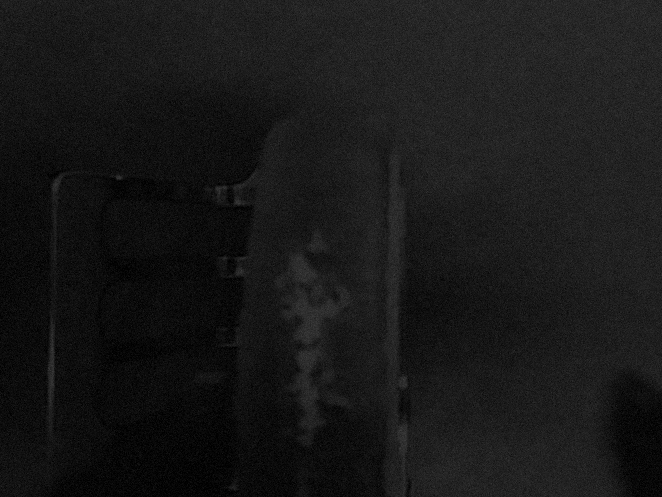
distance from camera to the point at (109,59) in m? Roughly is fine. 0.27 meters.
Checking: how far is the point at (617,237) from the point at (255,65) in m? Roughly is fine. 0.11 meters.
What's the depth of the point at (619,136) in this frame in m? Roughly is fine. 0.24 meters.
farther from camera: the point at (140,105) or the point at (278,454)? The point at (140,105).
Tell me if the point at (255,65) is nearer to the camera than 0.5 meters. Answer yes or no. Yes.
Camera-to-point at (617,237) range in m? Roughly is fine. 0.24 meters.
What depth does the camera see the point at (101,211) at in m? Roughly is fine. 0.22 meters.
